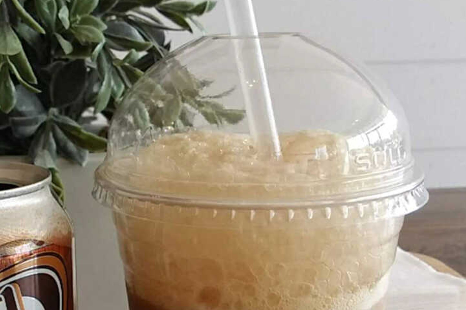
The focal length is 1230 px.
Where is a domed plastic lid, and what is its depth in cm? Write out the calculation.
Location: (242, 168)
Edges: (110, 129), (410, 143)
Apparent size = √((410 - 110)² + (143 - 129)²) = 300 px
Actual size ≈ 9.1 cm
Depth = focal length × actual size / apparent size = 1230 × 9.1 / 300 = 37.3 cm
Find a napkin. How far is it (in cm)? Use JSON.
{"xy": [426, 304], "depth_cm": 49.1}
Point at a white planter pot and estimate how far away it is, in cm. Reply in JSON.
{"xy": [91, 265], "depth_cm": 46.5}
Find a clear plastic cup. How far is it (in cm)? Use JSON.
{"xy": [257, 286], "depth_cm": 34.9}
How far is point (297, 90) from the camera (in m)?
0.378
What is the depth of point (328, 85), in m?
0.379
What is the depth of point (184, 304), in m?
0.358
